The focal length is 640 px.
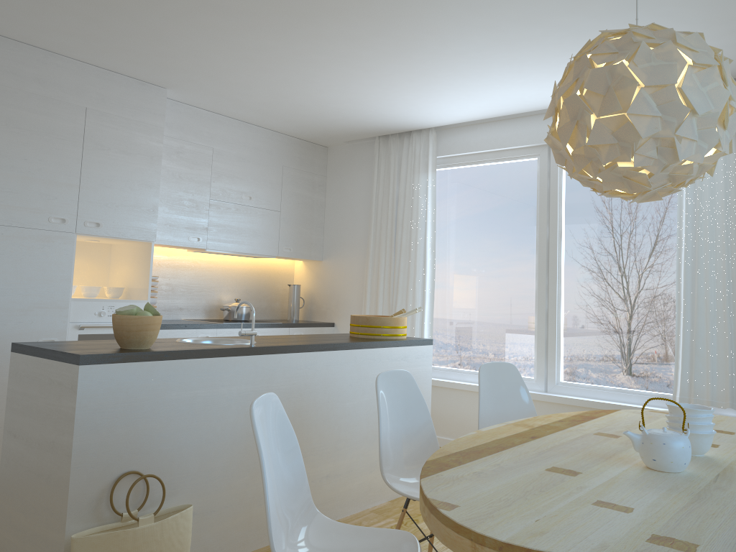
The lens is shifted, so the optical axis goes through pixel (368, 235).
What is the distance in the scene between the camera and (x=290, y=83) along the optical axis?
4.53m

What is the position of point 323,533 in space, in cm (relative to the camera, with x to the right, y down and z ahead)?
(-14, 93, 199)

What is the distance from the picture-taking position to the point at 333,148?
6.40 m

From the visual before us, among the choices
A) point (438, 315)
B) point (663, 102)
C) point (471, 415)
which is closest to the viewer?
point (663, 102)

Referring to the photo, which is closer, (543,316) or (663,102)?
(663,102)

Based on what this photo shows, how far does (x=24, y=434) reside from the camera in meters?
2.59

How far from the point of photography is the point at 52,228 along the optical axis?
13.4 ft

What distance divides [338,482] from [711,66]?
8.79 ft

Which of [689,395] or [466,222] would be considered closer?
[689,395]

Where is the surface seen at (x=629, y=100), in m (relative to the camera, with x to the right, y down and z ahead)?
(0.83, -0.43, 2.02)

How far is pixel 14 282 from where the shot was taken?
3894mm

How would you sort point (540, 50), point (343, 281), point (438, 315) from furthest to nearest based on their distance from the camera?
point (343, 281)
point (438, 315)
point (540, 50)

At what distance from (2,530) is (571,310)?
3796 millimetres

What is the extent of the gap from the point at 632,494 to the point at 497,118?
3970 mm

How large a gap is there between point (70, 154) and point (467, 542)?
3760 mm

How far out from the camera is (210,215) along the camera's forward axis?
5290 millimetres

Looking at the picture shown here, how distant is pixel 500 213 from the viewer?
5.25 meters

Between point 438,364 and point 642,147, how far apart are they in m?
3.72

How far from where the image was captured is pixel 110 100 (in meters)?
4.41

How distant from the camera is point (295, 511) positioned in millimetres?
1973

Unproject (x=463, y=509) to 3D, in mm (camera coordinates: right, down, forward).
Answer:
(222, 634, 1471)

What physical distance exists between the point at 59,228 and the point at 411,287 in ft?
9.17

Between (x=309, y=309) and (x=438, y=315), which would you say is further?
(x=309, y=309)
